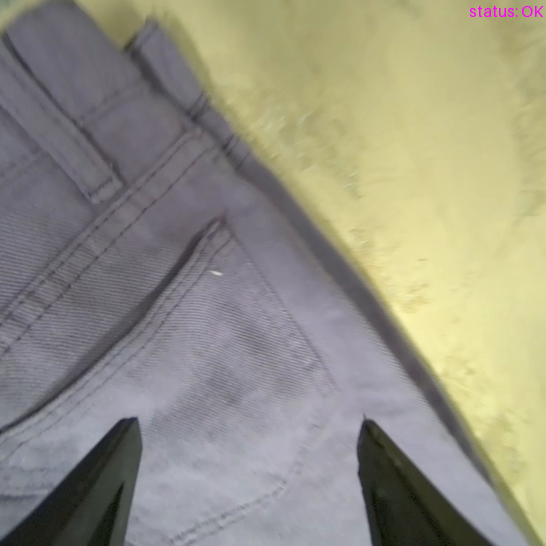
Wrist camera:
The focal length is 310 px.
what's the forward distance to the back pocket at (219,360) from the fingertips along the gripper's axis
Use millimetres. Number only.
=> 47
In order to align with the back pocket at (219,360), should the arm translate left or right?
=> left
